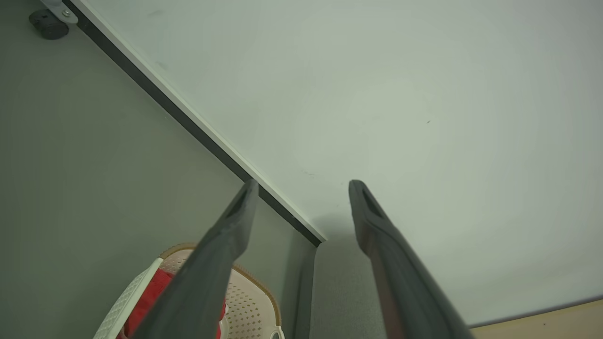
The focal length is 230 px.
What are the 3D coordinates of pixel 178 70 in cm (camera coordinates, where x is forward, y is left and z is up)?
(56.2, 31.2, 27.8)

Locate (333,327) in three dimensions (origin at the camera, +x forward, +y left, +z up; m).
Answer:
(0.555, -0.077, -0.367)

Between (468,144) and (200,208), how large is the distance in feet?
2.509

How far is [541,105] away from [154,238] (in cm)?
99.4

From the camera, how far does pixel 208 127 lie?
0.648 metres

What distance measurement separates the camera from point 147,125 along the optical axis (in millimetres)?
567

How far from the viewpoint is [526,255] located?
90.5 cm

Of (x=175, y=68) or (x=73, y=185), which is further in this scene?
(x=175, y=68)

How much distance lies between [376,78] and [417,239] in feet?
2.120

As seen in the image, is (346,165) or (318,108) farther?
(346,165)

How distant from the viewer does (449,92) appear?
558 millimetres

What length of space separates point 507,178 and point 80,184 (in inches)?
43.22

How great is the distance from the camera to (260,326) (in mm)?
483

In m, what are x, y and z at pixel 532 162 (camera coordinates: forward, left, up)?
(0.652, -0.691, 0.052)

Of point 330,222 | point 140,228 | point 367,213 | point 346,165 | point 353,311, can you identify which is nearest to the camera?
point 367,213

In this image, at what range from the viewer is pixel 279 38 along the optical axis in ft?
1.678

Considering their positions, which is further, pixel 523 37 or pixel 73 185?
pixel 523 37

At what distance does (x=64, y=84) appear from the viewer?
439 millimetres

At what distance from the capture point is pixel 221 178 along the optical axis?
27.66 inches

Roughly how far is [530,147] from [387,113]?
43.9 cm

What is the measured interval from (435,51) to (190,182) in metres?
0.686

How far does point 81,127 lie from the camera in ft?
1.444

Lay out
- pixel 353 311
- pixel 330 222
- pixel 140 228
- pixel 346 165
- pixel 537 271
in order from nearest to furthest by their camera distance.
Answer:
pixel 140 228, pixel 353 311, pixel 346 165, pixel 330 222, pixel 537 271
